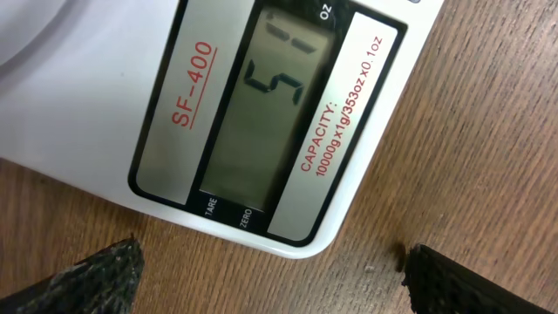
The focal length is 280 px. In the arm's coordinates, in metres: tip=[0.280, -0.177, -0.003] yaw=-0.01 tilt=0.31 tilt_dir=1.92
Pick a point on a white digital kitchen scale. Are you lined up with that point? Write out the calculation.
White digital kitchen scale: pixel (200, 107)
Going straight down, the gripper lands at: (279, 247)
Offset right in the picture ≈ -0.018 m
Offset up in the picture ≈ 0.050 m
Picture right, in the arm's axes = (cos(yaw), sin(yaw)) = (cos(-0.01), sin(-0.01)) = (1.000, -0.010)
Picture up, in the arm's axes = (-sin(yaw), cos(yaw)) = (0.010, 1.000)
Move = offset right × picture right + offset up × picture up = -0.018 × (1.000, -0.010) + 0.050 × (0.010, 1.000) = (-0.017, 0.050) m
New position = tip + move = (0.280, -0.177) + (-0.017, 0.050) = (0.263, -0.127) m
Length of the move = √((-0.017)² + 0.050²) = 0.053 m
Lined up (within 0.02 m)? 0.053 ≥ 0.02, so no
